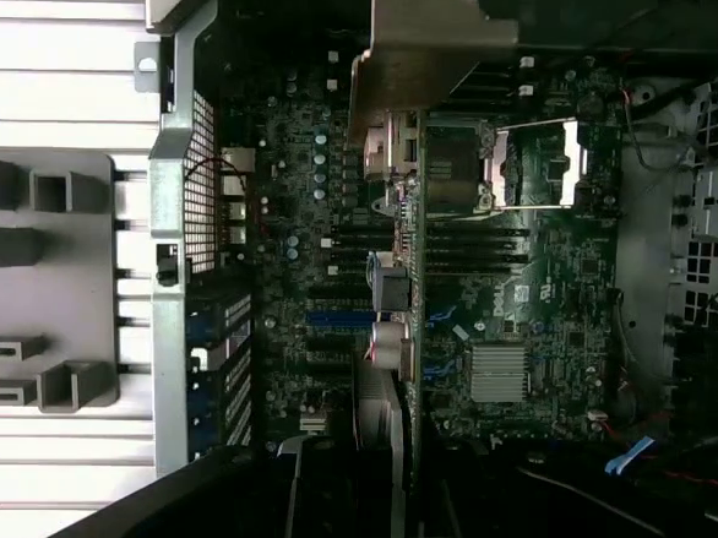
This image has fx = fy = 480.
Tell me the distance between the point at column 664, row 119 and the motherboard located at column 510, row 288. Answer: 19.0 centimetres
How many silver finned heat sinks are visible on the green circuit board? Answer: There is one silver finned heat sink visible on the board.
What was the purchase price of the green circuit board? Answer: The photo cannot show its price.
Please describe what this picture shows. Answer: The picture shows the inside of an open computer case with a green Dell circuit board, various slots and wires, and a grey tray-like object on a ridged white surface to the left.
